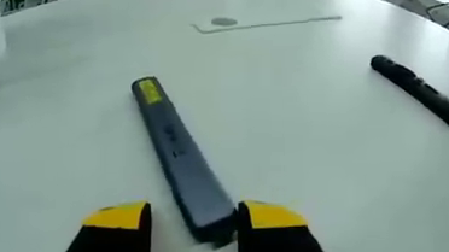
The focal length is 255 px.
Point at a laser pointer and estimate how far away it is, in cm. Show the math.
Pixel: (180, 153)
Edges: (163, 171), (201, 152)
Size in the image = sqrt((201 - 163)^2 + (171 - 152)^2) = 42 px
Physical size ≈ 2.4 cm
Depth = focal length * physical size / size in the image = 255 * 2.4 / 42 = 14.6 cm
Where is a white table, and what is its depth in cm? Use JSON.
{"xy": [4, 150], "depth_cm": 16.3}
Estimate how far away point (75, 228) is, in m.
0.113
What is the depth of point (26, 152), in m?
0.162
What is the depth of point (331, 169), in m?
0.137
